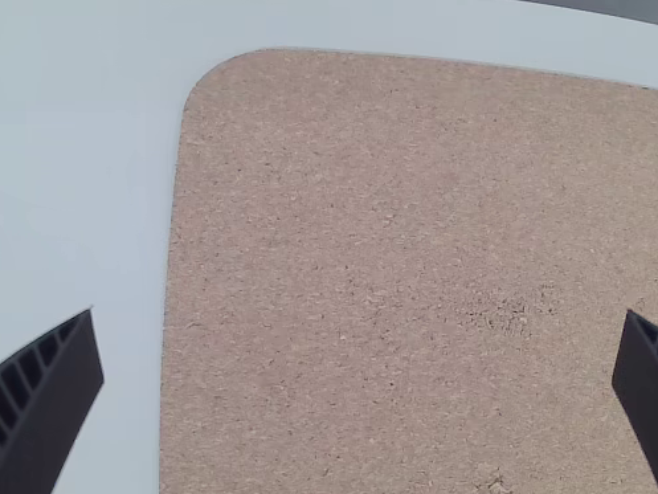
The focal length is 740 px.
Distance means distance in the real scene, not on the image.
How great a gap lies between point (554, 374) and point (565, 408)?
1.4 centimetres

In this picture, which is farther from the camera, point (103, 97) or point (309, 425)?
point (103, 97)

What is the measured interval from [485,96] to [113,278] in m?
0.18

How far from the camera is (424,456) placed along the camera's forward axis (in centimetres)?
24.9

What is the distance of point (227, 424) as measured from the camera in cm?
24.8

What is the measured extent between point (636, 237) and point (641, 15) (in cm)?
51.5

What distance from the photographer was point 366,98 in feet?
1.00

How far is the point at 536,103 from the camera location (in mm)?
315

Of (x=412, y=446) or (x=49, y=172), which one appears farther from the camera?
(x=49, y=172)

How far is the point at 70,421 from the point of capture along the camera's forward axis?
0.367 feet

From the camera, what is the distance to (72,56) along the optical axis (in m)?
0.30

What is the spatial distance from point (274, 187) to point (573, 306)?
0.13 m

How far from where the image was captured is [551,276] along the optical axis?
0.922ft

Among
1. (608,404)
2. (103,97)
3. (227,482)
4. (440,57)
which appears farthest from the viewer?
(440,57)

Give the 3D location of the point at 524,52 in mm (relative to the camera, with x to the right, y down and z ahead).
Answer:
(92, -93, 327)

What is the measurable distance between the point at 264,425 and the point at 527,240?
5.01 inches

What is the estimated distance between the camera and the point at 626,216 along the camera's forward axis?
0.30m

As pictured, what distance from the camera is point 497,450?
25.2cm

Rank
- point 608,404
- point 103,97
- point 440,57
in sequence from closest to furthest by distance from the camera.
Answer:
point 608,404 < point 103,97 < point 440,57

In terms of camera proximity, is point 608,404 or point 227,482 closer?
point 227,482

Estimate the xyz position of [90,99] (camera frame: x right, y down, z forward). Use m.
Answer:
(-0.103, -0.063, 0.293)

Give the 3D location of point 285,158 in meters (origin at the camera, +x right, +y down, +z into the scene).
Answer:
(-0.018, -0.035, 0.290)

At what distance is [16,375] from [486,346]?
199mm
